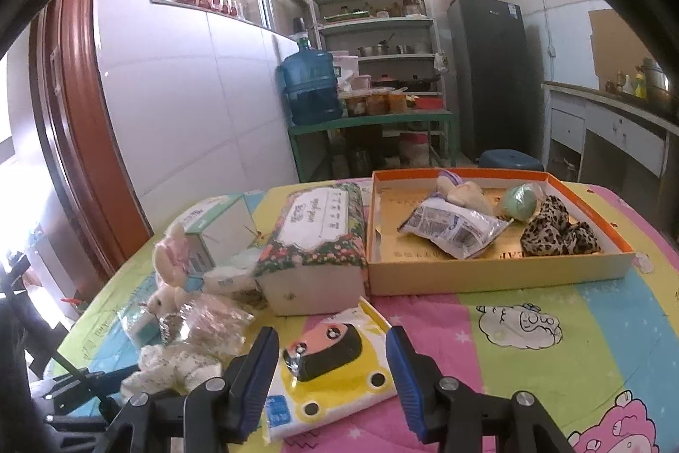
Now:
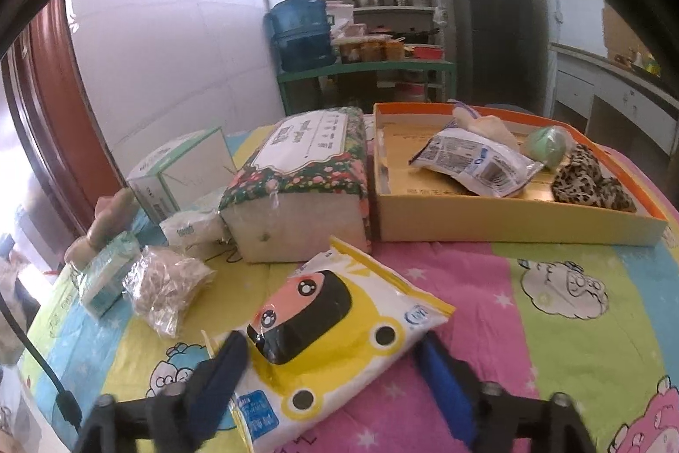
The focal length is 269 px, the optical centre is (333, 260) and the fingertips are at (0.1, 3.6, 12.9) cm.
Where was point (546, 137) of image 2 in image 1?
[515, 197]
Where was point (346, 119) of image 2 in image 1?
[347, 197]
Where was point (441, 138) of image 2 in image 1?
[423, 208]
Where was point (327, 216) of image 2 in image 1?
[337, 282]
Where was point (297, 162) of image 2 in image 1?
[314, 241]
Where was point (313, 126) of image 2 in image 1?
[322, 206]
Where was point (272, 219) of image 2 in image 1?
[296, 284]
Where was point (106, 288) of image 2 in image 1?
[151, 323]
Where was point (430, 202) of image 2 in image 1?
[409, 267]
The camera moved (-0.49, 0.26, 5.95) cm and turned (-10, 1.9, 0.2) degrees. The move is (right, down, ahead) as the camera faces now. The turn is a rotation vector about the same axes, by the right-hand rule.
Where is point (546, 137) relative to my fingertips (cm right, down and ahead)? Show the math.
Match in image 1: (515, 197)
Lens distortion: too large to triangulate
Depth ≈ 16.8 cm
Right of the camera ≈ 19.5 cm
Down from the camera ≈ -11.3 cm
From the fingertips = (right, down, depth) - fingertips = (19.5, -11.3, 16.8) - (0.1, 3.6, 12.9) = (19.4, -14.9, 3.9) cm
Between the fingers? no
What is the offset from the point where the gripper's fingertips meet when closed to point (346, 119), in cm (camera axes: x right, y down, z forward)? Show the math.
Match in image 1: (347, 197)
Lens distortion: too large to triangulate
Depth ≈ 19.4 cm
Right of the camera ≈ 1.0 cm
Down from the camera ≈ -11.3 cm
From the fingertips = (right, down, depth) - fingertips = (1.0, -11.3, 19.4) - (0.1, 3.6, 12.9) = (0.9, -14.9, 6.5) cm
Between the fingers? no
